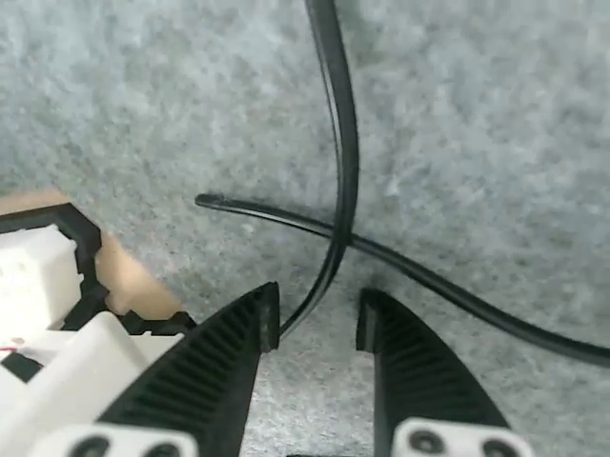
point x=294, y=88 distance from lens: 9 centimetres
point x=416, y=299 distance from lens: 11 centimetres
nearest to cam (point x=170, y=151|point x=135, y=395): point x=135, y=395
lens-to-point x=543, y=267 distance: 9 centimetres
